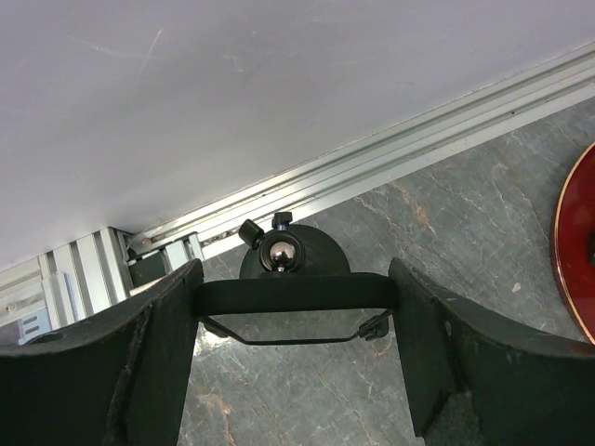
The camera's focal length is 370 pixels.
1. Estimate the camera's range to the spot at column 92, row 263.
16.1 in.
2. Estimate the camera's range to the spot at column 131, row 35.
8.1 in.
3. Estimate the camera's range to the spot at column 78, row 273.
16.0 in.
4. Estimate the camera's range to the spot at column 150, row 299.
4.0 in.
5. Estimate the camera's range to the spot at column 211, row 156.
14.2 in.
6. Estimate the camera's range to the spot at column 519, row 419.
2.5 in.
